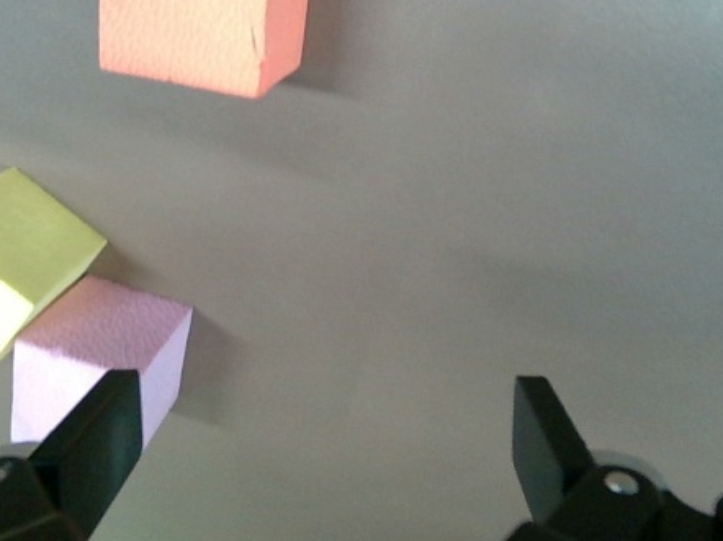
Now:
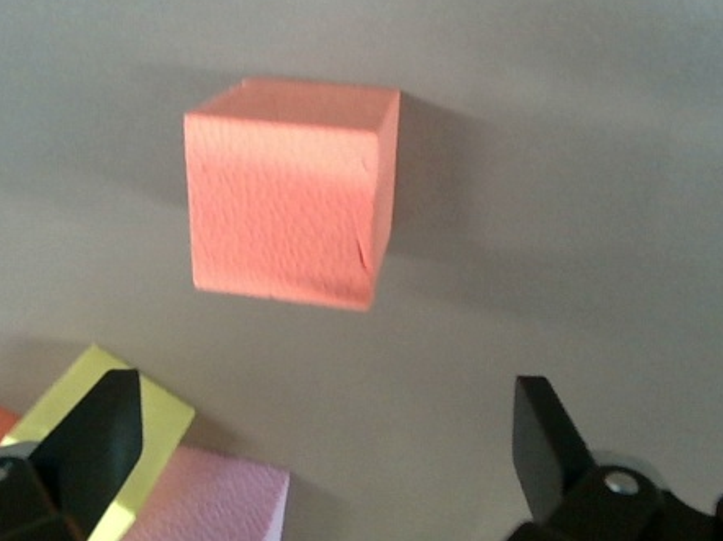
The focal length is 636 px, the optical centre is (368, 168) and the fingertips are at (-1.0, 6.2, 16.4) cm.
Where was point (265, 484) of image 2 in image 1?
[167, 314]
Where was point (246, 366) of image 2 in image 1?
[156, 197]
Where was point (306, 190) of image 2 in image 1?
out of view
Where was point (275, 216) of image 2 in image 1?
out of view
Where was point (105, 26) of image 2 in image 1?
out of view
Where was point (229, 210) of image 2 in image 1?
out of view
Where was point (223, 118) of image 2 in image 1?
out of view
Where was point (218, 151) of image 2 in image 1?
out of view
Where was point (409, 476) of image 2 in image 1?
[304, 317]
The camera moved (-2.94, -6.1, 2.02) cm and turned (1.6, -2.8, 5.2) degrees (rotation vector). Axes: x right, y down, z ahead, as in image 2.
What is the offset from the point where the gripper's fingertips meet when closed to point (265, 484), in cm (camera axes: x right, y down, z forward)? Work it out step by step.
Match in image 1: (167, 314)
Lens distortion: small
Without the rotation = (167, 314) rotated by (-1.6, 2.8, -5.2) degrees = (214, 347)
Shift in y = 347 - 484 = -137 px
Pixels from centre = 347 - 168 = 179 px
Depth = (focal length * move down - pixels from centre * move ahead) / shift = (636 * (-6.1) - 179 * 2.02) / (-137) = (-3879.6 - 361.58) / (-137) = -4241.18 / (-137) = 31.0 cm
Right of the camera = (x - centre x) * depth / focal length = (265 - 368) * 31.0 / 636 = -5.0 cm
Down from the camera = (y - centre y) * depth / focal length = (484 - 168) * 31.0 / 636 = 15.4 cm
From the fingertips = (right, down, depth) - fingertips = (-5.0, 15.4, 31.0) - (-1.0, 6.2, 16.4) = (-4.0, 9.2, 14.6) cm
Between the fingers? no
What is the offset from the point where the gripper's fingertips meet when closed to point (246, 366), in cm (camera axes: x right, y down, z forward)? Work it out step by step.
Match in image 1: (156, 197)
Lens distortion: small
Without the rotation = (156, 197) rotated by (-1.6, 2.8, -5.2) degrees = (194, 232)
Shift in y = 232 - 366 = -134 px
Pixels from centre = 232 - 168 = 64 px
Depth = (focal length * move down - pixels from centre * move ahead) / shift = (636 * (-6.1) - 64 * 2.02) / (-134) = (-3879.6 - 129.28) / (-134) = -4008.88 / (-134) = 29.9 cm
Right of the camera = (x - centre x) * depth / focal length = (246 - 368) * 29.9 / 636 = -5.7 cm
Down from the camera = (y - centre y) * depth / focal length = (366 - 168) * 29.9 / 636 = 9.3 cm
From the fingertips = (right, down, depth) - fingertips = (-5.7, 9.3, 29.9) - (-1.0, 6.2, 16.4) = (-4.7, 3.1, 13.5) cm
Between the fingers? no
